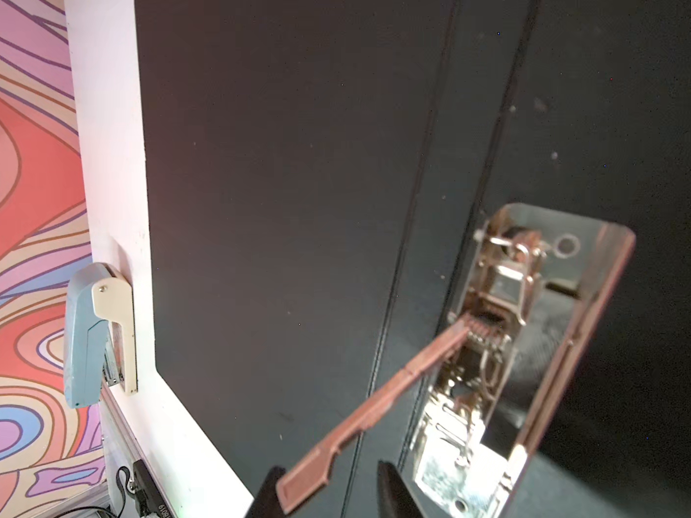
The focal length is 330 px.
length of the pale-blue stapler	13 cm.
